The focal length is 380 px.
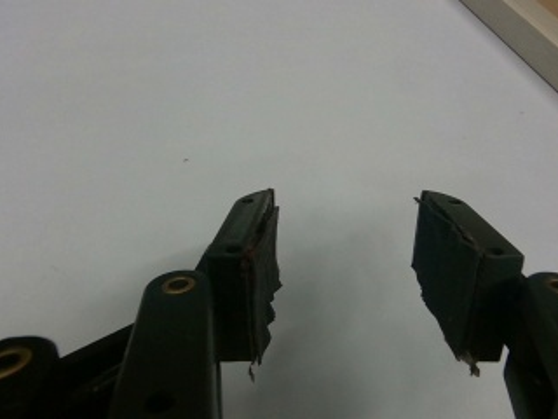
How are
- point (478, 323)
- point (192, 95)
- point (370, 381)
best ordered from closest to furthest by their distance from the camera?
point (478, 323) < point (370, 381) < point (192, 95)

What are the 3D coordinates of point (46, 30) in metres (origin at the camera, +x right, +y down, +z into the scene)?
(-0.130, -0.101, 0.224)

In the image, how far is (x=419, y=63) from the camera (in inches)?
8.57

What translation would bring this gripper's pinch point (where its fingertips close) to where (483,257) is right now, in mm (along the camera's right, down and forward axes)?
(19, 7, -41)

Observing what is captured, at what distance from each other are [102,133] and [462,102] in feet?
0.613

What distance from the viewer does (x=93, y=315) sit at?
14.0 cm

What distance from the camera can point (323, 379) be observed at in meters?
0.128

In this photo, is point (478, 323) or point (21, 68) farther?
point (21, 68)

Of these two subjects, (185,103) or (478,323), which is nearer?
(478,323)

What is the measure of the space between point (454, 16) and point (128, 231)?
24.2cm

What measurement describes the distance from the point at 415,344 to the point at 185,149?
0.129m

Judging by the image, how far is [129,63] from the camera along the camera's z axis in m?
0.211

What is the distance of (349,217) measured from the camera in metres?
0.162

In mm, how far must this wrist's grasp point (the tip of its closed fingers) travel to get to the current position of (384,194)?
65

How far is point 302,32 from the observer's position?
9.07 inches

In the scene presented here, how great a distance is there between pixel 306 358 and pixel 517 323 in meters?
0.079

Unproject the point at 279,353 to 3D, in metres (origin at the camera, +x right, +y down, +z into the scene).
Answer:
(0.001, 0.050, 0.132)

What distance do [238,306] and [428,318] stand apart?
0.092 m

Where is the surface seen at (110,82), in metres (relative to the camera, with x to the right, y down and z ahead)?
(-0.086, -0.065, 0.203)

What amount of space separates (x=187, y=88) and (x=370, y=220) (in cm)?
11.8

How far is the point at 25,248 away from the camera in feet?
0.502

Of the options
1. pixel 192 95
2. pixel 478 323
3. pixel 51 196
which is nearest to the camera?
pixel 478 323

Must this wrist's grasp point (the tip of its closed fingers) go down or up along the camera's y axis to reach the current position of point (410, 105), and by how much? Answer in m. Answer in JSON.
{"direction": "up", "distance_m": 0.058}

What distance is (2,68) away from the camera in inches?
8.14

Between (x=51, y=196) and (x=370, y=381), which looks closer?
(x=370, y=381)

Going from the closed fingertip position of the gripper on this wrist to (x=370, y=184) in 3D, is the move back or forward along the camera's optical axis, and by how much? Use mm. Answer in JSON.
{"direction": "forward", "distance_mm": 61}

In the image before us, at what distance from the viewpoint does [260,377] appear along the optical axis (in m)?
0.128
